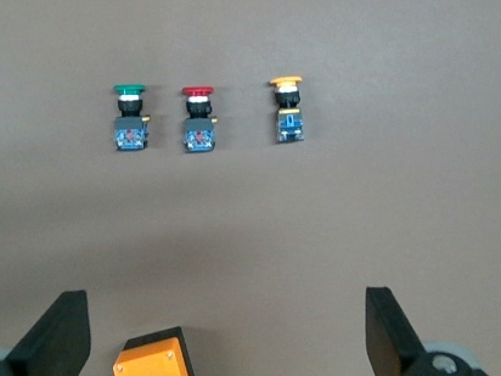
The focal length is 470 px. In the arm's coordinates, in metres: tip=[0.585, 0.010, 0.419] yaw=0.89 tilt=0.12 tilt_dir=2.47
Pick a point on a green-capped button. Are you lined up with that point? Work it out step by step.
Green-capped button: pixel (130, 118)
Where the gripper would land: (247, 173)
Gap right in the image ≈ -0.135 m
Gap up in the image ≈ 0.071 m
Image right, in the arm's axes = (cos(yaw), sin(yaw)) = (cos(0.89), sin(0.89)) = (0.629, 0.777)
Image up, in the arm's axes = (-sin(yaw), cos(yaw)) = (-0.777, 0.629)
Move = gap right * image right + gap up * image up = -0.135 * (0.629, 0.777) + 0.071 * (-0.777, 0.629) = (-0.140, -0.060) m
New position = tip + move = (0.585, 0.010) + (-0.140, -0.060) = (0.445, -0.050) m
Length of the move = sqrt((-0.140)^2 + (-0.060)^2) = 0.152 m
Lined up (within 0.02 m)? 0.152 >= 0.02, so no
